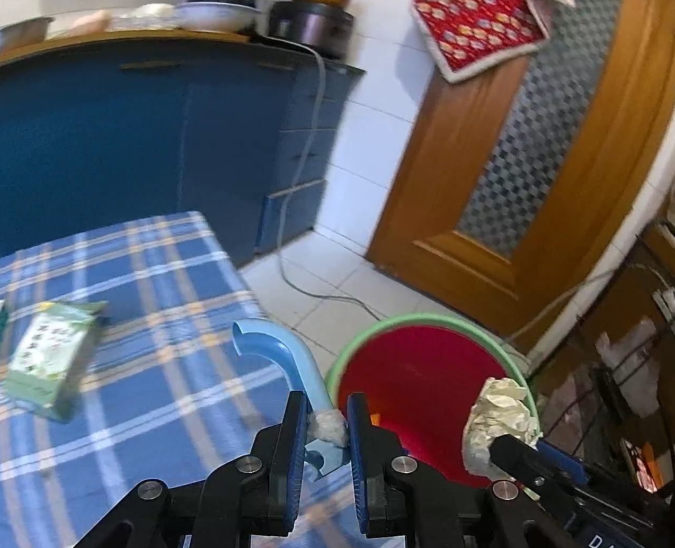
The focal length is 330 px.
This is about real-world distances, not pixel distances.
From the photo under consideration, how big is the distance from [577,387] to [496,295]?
79.2 centimetres

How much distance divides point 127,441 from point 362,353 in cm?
23.6

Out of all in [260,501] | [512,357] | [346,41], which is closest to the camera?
[260,501]

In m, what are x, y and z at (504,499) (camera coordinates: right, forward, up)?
(0.040, 0.055, -0.050)

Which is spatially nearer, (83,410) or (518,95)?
(83,410)

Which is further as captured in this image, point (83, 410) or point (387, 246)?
point (387, 246)

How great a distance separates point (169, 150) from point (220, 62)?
9.28 inches

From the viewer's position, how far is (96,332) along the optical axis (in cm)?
19.7

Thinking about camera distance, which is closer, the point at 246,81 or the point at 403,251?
the point at 246,81

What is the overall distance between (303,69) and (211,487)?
105.0 cm

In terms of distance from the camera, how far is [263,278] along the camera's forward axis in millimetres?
1184

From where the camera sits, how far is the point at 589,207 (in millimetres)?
905

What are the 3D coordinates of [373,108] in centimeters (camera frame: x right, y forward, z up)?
(14.2, 116.6, 65.5)

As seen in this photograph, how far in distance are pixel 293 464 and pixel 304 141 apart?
3.783ft

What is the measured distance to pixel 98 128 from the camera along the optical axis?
44.1cm

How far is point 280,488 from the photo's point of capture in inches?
2.50

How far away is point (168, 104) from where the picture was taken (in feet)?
1.821

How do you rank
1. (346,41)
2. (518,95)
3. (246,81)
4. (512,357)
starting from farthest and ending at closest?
(512,357) > (346,41) > (518,95) > (246,81)

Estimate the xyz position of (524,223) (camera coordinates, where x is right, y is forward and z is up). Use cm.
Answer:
(68.5, 105.9, 20.4)

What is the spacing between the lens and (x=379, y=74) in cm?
109.1

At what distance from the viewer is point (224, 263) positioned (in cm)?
31.9

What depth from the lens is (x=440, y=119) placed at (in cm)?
101.1

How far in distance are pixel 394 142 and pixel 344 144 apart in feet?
0.705
